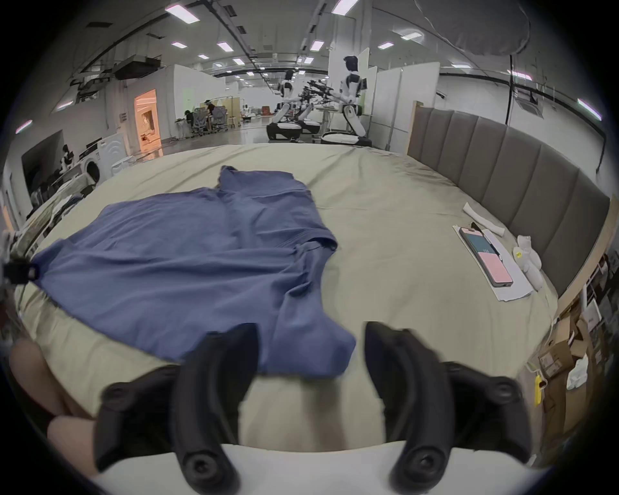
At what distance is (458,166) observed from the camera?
0.582 meters

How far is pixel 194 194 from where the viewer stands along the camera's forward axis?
36.2cm

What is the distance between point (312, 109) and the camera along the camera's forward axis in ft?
13.308

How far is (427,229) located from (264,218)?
0.312 metres

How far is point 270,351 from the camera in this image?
0.454ft

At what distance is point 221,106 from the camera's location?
463.2 cm

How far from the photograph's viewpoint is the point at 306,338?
0.144m

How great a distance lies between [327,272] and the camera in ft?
0.729

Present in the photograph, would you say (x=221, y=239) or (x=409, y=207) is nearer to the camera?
(x=221, y=239)

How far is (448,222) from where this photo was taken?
0.354 metres

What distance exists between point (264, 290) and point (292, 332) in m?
0.054

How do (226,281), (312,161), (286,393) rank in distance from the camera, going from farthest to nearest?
(312,161)
(226,281)
(286,393)

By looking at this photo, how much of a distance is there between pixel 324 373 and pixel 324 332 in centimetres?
3.7

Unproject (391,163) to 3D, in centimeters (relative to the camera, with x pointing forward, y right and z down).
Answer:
(70.2, 36.0, -37.0)

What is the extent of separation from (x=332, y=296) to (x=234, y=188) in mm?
312

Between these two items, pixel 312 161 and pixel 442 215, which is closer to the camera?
pixel 442 215

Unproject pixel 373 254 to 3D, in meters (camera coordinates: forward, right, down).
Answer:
(0.253, 0.092, 0.010)

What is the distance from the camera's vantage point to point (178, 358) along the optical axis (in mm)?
123

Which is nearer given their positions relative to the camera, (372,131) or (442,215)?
(442,215)

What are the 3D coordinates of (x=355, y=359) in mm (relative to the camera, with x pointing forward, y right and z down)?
(144, 42, 102)

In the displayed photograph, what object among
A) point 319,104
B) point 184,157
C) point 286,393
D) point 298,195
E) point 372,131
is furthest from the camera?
point 319,104

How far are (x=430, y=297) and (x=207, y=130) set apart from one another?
7.507m

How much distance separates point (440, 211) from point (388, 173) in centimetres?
25.9
